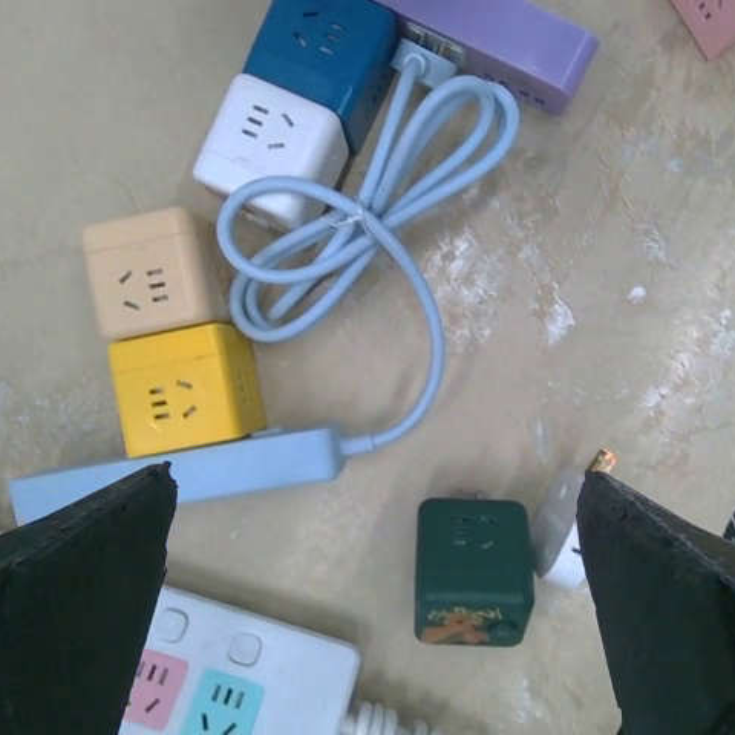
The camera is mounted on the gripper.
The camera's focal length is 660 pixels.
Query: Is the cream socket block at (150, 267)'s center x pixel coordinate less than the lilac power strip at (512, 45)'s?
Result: yes
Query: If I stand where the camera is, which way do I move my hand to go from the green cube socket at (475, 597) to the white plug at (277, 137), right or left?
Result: left
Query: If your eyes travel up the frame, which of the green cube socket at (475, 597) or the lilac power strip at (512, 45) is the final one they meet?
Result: the lilac power strip
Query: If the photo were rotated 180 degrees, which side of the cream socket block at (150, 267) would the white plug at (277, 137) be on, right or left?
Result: left
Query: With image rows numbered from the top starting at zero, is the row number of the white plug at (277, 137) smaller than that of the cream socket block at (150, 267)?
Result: yes
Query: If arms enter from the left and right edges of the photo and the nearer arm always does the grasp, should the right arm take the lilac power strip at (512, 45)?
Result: yes
